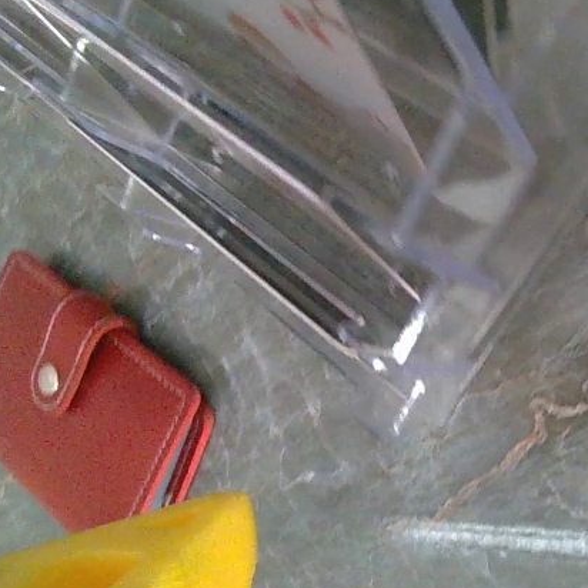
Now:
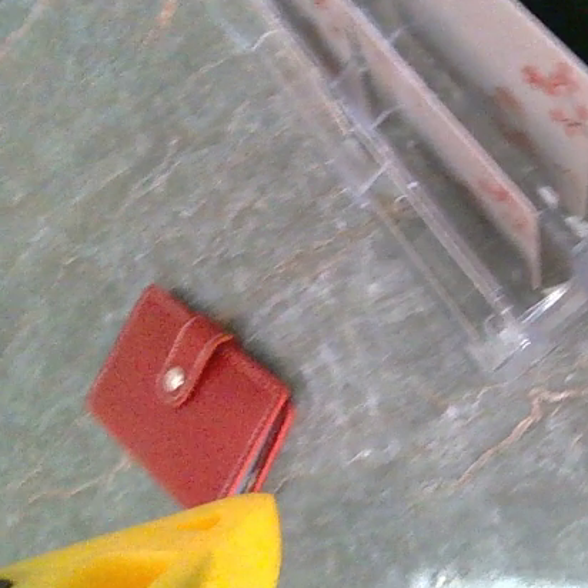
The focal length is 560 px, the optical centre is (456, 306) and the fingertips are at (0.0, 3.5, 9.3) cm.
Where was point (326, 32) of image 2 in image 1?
out of view
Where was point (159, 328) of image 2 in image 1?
[27, 312]
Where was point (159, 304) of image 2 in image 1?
[26, 278]
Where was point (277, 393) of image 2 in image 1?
[188, 394]
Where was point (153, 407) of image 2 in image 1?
[29, 414]
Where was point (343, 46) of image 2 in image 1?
out of view
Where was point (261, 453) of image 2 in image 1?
[176, 470]
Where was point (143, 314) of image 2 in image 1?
[7, 292]
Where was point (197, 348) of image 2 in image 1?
[77, 338]
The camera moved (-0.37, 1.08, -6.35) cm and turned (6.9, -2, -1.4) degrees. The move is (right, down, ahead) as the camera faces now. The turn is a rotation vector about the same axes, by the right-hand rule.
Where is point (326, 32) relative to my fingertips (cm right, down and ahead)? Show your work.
Match in image 1: out of view, so can't triangulate
Estimated depth ≈ 17.7 cm
Right of the camera ≈ -4.2 cm
Down from the camera ≈ -8.8 cm
Offset = (right, down, depth) − fingertips = (-4.2, -8.8, 17.7) − (0.0, 3.5, 9.3) = (-4.2, -12.3, 8.4) cm
Between the fingers? no
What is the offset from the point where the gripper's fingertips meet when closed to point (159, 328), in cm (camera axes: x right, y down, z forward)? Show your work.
Match in image 1: (27, 312)
Lens distortion: small
With the camera's turn undone = (27, 312) rotated by (-6.9, 2, 1.4) degrees = (53, 369)
Shift in x = 53 − 159 = -106 px
Pixels from centre = 53 − 456 = -403 px
Depth = (focal length × move right − pixels from centre × move ahead) / shift = (560 × (-0.37) − (-403) × (-6.35)) / (-106) = (-207.2 − 2559.05) / (-106) = -2766.25 / (-106) = 26.1 cm
Right of the camera ≈ -14.0 cm
Down from the camera ≈ 1.1 cm
Offset = (right, down, depth) − fingertips = (-14.0, 1.1, 26.1) − (0.0, 3.5, 9.3) = (-14.0, -2.4, 16.8) cm
Between the fingers? no
